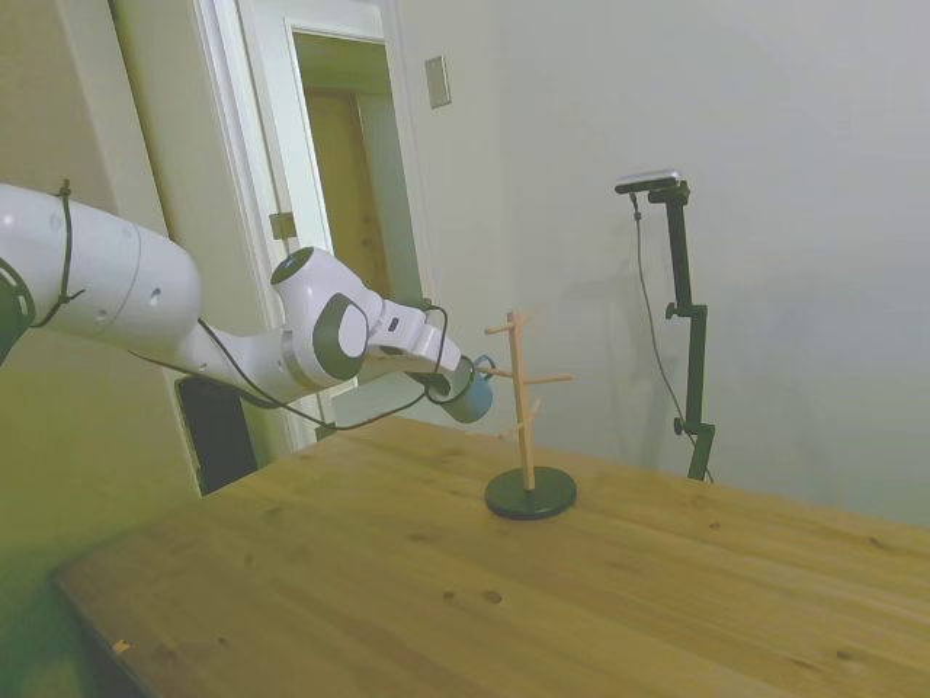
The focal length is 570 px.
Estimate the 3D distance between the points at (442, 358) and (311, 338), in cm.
19.7
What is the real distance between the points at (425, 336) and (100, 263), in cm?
40.4
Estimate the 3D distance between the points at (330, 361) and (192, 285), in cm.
18.3
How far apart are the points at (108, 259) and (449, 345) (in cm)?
43.7
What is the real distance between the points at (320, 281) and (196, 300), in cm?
18.0
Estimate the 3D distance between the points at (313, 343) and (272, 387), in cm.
9.4
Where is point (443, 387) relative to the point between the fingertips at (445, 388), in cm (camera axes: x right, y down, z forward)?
-0.2, -0.4, -1.8
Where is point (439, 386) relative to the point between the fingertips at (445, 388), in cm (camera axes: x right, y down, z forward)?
-0.8, -0.7, -3.0
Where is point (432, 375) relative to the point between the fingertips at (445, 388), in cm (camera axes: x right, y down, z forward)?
-1.9, -2.4, -5.1
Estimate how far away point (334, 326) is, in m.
0.671
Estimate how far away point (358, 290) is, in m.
0.744
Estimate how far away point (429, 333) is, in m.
0.782
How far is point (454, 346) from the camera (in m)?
0.807
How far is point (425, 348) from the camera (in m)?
0.774
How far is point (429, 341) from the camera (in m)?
0.779
